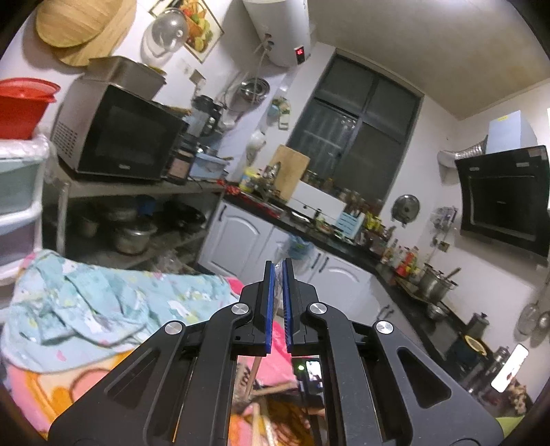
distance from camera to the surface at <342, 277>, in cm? 145.8
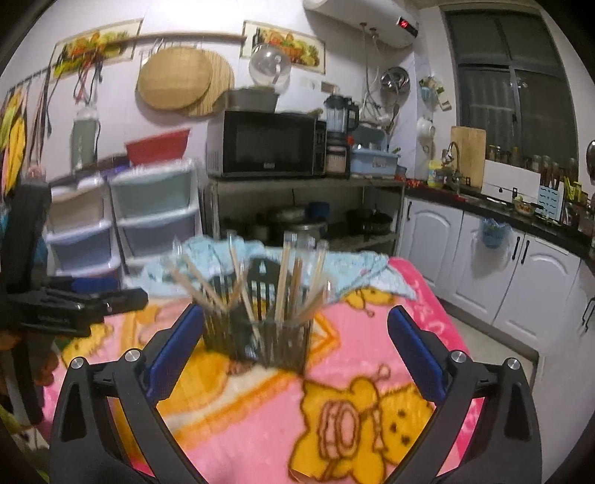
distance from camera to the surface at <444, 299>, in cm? 122.3
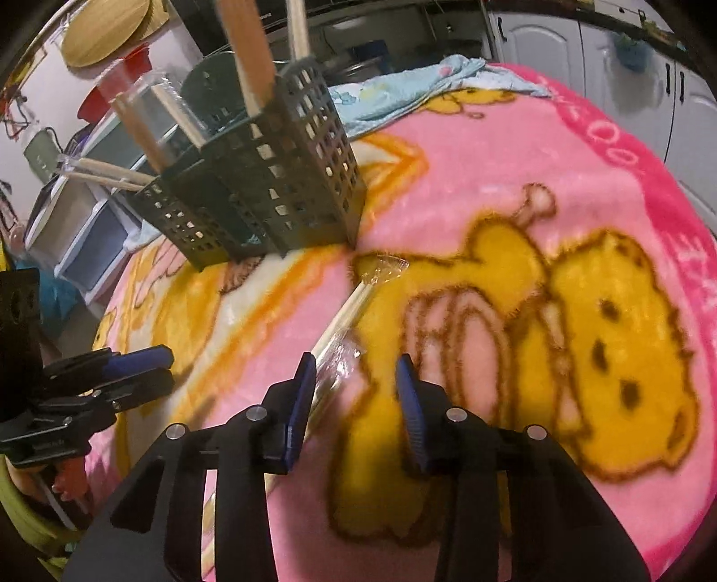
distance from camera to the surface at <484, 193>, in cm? 16.6
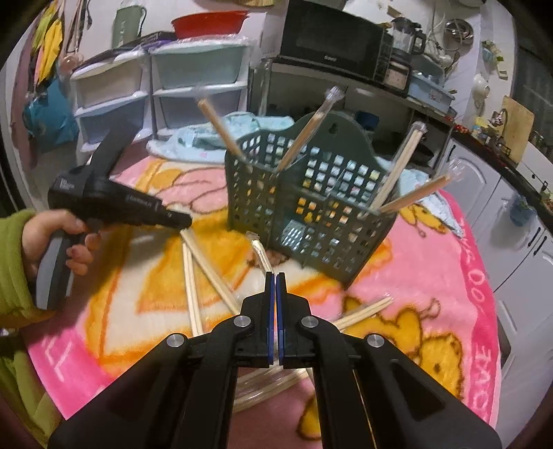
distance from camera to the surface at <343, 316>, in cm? 20.5
